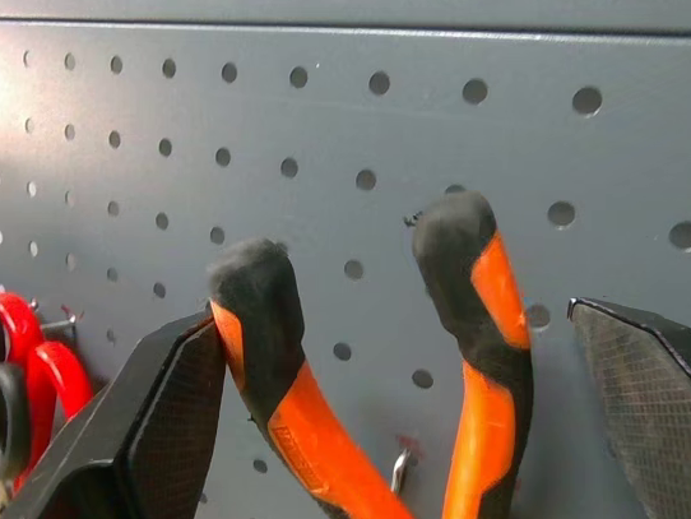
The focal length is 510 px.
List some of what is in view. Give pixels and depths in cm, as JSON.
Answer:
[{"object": "pliers", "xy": [481, 432], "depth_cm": 8.9}]

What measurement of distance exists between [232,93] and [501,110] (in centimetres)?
7.9

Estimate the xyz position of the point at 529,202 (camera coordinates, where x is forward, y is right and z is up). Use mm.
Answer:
(112, 41, 13)

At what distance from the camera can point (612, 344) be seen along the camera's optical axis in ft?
0.281

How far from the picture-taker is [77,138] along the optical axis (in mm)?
189

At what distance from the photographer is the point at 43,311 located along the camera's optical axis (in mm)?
214

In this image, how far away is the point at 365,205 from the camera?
0.433ft

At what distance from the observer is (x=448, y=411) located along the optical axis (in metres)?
0.125

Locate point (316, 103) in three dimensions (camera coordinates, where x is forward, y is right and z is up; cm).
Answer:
(13.7, -0.8, 4.2)

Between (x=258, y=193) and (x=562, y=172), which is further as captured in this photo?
(x=258, y=193)

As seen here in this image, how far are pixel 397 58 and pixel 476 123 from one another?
0.085 ft

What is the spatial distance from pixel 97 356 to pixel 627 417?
18.5 centimetres

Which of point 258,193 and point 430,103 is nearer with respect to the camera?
point 430,103

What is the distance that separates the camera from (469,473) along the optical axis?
9.2 centimetres

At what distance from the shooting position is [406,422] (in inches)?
5.17

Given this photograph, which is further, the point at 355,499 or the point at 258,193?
the point at 258,193

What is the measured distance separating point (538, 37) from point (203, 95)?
0.320 feet

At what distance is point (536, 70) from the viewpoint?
0.109 m
